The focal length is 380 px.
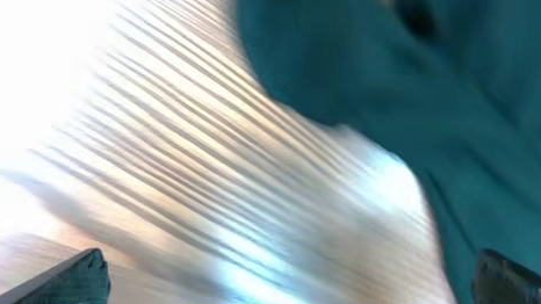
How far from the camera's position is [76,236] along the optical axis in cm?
24.0

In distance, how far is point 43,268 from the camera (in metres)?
0.243

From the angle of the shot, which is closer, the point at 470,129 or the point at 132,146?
the point at 132,146

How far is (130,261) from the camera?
0.257 meters

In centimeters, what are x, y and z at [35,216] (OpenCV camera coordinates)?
(-13.7, 3.7, 22.9)

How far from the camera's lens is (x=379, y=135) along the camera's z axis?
0.268m

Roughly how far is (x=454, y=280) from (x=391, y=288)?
2.77 inches

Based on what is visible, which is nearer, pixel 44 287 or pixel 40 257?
pixel 44 287

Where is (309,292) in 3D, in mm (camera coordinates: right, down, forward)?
(32, 115, 311)

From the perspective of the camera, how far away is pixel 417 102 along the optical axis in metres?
0.265

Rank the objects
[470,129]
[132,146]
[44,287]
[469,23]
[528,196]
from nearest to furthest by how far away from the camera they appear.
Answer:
[44,287] → [132,146] → [469,23] → [470,129] → [528,196]

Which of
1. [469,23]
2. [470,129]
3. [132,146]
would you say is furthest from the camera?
[470,129]

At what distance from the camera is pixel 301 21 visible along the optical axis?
0.222 m

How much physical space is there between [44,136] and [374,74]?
201 mm

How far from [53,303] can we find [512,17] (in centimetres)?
31.1

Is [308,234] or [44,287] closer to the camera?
[44,287]

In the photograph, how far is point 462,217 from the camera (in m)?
0.325

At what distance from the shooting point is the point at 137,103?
21.8cm

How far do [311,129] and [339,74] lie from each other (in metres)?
0.040

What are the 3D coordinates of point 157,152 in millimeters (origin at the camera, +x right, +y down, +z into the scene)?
(-68, 0, 232)

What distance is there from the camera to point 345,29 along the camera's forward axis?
0.231 meters

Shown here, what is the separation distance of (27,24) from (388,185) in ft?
0.818

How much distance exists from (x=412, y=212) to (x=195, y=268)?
176mm
